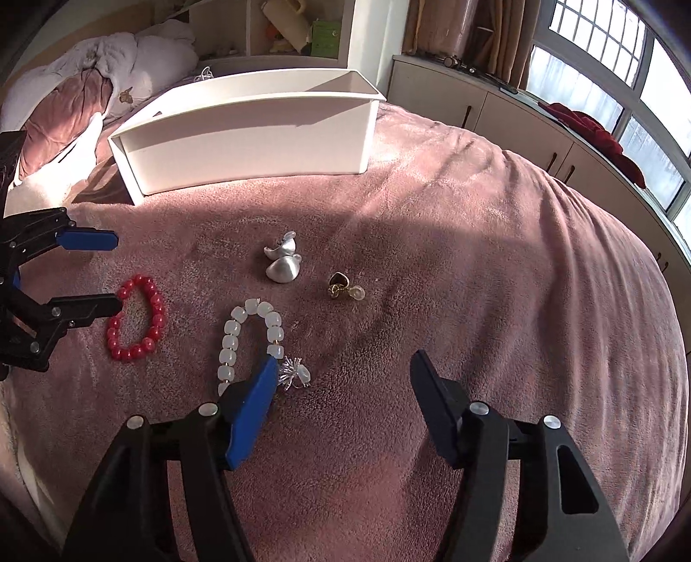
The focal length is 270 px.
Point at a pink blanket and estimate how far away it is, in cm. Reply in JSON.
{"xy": [529, 295], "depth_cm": 18.5}
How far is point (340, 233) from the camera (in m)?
0.22
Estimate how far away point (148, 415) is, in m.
0.12
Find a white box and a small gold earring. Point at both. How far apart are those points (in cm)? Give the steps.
White box: pixel (293, 122), depth ~ 21.9 cm
Small gold earring: pixel (339, 283), depth ~ 18.6 cm
Offset across the image ~ 16.4 cm
Depth offset = 21.9 - 18.6 = 3.3 cm
Distance = sqrt(offset across the image**2 + depth offset**2) = sqrt(16.4**2 + 3.3**2) = 16.7 cm
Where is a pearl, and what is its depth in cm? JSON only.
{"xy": [238, 313], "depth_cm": 16.6}
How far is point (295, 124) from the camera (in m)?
0.22
